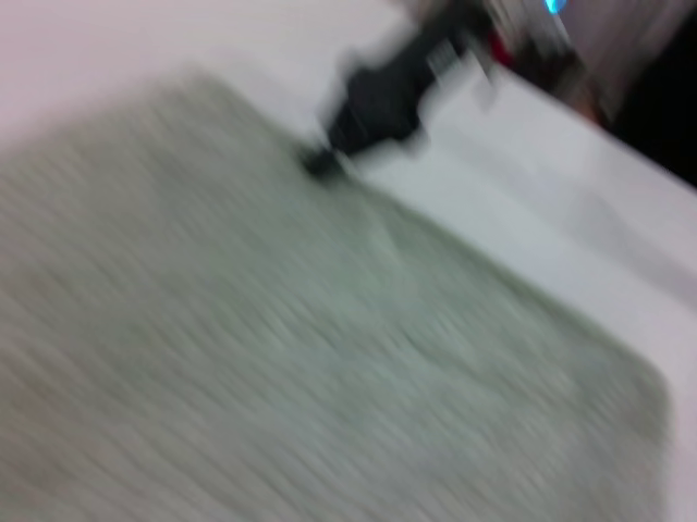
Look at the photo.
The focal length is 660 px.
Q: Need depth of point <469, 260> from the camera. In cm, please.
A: Estimated at 45 cm.
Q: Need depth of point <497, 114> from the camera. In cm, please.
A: Estimated at 71 cm.
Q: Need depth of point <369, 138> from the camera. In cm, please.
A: Estimated at 42 cm.
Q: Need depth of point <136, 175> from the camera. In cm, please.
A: Estimated at 38 cm.
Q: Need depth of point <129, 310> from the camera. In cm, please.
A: Estimated at 31 cm.
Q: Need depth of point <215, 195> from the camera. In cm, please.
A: Estimated at 40 cm.
